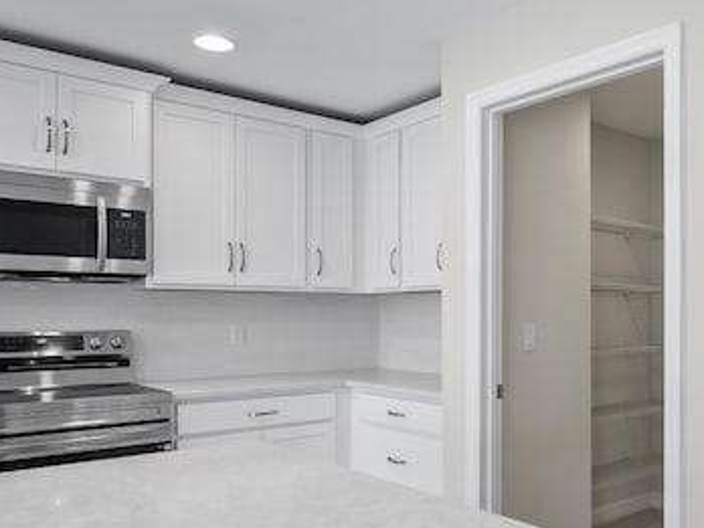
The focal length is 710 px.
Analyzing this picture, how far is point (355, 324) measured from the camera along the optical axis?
4.56 m

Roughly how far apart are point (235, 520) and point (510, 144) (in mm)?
2308

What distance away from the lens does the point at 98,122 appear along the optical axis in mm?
3440

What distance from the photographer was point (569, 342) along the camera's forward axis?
3.19 metres

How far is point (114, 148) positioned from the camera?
3.47 m

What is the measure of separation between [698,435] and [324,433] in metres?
2.18

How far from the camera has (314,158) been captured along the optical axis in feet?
13.4

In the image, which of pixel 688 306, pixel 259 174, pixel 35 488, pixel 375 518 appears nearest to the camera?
pixel 375 518

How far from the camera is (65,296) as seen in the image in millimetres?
3691

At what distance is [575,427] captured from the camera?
319cm

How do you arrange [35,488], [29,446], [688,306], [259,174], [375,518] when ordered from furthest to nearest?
[259,174] > [29,446] > [688,306] > [35,488] > [375,518]

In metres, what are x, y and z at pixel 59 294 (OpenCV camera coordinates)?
(-1.38, 0.16, 3.68)

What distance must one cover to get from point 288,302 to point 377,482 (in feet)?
10.0

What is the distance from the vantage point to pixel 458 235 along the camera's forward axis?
2889 millimetres

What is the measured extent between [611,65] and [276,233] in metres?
2.14

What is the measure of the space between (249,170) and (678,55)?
2373 mm

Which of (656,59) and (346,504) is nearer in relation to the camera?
(346,504)

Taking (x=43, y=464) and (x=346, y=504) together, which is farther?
(x=43, y=464)

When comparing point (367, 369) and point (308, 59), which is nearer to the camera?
point (308, 59)

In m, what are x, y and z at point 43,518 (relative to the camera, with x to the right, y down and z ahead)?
(-0.48, 0.40, 1.17)

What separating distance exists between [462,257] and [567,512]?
133cm

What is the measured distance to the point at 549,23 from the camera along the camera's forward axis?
2517 mm

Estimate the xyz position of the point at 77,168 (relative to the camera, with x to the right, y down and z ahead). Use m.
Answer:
(-1.17, -0.40, 3.38)
